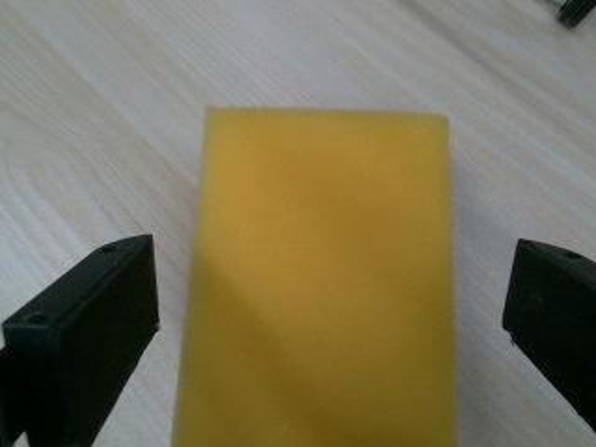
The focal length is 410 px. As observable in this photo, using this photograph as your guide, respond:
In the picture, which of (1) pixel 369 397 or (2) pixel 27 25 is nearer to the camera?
(1) pixel 369 397

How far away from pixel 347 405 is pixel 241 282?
3.8 centimetres

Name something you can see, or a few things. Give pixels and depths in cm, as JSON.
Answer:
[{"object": "yellow sponge", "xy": [325, 287], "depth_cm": 10.3}]

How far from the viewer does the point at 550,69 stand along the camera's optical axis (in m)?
0.152

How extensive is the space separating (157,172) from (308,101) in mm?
60

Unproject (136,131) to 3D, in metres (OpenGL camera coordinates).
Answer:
(-0.058, 0.033, -0.145)

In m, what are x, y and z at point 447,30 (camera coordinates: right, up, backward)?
(0.057, 0.074, -0.156)

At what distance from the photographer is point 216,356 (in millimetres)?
99

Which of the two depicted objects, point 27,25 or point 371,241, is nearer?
point 371,241

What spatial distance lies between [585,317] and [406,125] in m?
0.063

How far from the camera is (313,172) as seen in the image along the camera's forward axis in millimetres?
109

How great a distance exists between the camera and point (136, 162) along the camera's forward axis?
0.468 ft

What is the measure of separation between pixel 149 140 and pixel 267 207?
6.4 cm

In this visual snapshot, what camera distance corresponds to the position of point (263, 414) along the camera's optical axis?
0.313ft

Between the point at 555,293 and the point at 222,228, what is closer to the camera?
the point at 555,293

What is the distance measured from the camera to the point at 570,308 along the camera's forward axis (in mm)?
75

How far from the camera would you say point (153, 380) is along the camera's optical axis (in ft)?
0.414

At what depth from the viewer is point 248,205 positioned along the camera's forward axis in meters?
0.108
